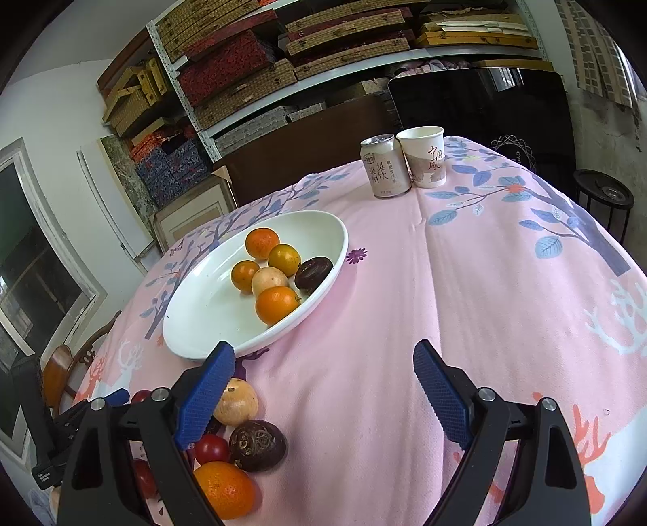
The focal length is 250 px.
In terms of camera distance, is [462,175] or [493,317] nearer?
[493,317]

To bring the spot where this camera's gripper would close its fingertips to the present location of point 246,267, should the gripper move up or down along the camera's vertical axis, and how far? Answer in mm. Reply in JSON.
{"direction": "up", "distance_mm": 46}

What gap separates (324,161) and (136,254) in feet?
4.04

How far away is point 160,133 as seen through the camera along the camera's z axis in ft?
3.76

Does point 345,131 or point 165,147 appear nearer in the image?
point 345,131

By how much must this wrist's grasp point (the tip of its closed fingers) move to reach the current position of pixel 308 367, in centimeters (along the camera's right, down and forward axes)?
(-1.4, 3.8, 6.3)

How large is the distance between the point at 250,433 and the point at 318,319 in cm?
12.0

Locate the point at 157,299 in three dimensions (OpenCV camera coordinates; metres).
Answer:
(-0.341, 0.048, 0.424)

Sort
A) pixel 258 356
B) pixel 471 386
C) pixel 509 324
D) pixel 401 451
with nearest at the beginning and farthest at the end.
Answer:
pixel 471 386, pixel 401 451, pixel 509 324, pixel 258 356

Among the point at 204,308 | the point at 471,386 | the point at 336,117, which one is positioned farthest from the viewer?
the point at 336,117

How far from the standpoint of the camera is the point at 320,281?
0.761ft

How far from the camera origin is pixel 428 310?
18.6cm

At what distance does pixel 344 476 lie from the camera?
0.12 metres

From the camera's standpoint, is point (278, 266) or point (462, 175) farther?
point (462, 175)

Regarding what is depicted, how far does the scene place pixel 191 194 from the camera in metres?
1.18

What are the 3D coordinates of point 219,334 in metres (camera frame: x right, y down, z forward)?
(-0.118, 0.065, 0.255)

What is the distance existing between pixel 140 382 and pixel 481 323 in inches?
15.72

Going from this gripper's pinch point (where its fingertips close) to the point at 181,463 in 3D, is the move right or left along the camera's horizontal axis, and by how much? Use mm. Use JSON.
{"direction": "left", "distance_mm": 37}

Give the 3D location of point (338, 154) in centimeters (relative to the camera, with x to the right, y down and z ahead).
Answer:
(6.1, -55.1, 103.6)

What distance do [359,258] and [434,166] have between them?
18.5cm

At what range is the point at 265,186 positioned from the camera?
115.4 centimetres

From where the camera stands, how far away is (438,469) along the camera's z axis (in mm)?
97

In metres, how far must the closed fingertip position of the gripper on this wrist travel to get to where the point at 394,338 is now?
0.07

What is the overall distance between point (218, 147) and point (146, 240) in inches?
29.88

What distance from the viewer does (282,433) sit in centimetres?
14.7

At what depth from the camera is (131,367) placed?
28.4 cm

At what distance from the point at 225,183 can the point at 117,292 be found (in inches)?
34.64
